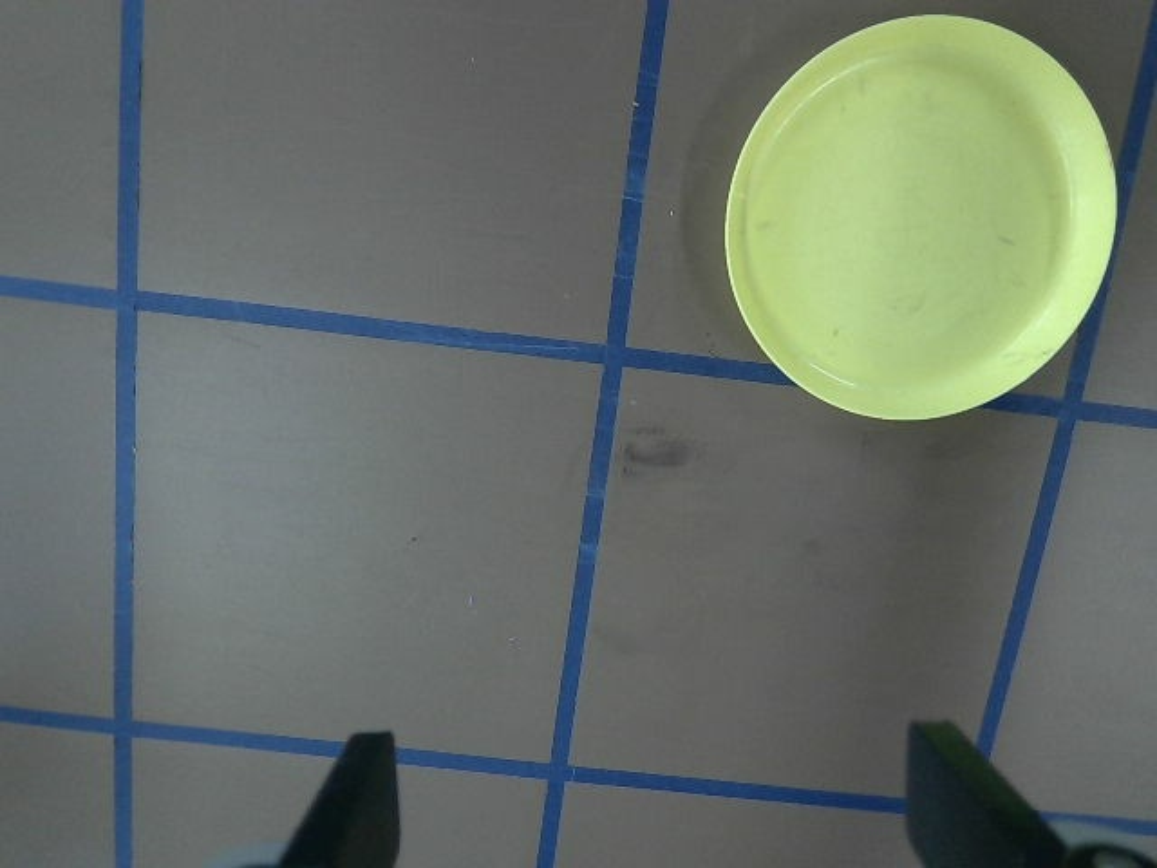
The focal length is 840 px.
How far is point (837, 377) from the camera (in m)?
0.42
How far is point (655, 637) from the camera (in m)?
0.46
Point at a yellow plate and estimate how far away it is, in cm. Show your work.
Location: (921, 216)
Edges: (774, 364), (1067, 71)
Size in pixels = sqrt((1067 - 774)^2 + (364 - 71)^2) = 414 px
Real size ≈ 18.7 cm
Distance from the camera = focal length * real size / size in pixels = 840 * 18.7 / 414 = 37.9 cm
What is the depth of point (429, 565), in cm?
45.1
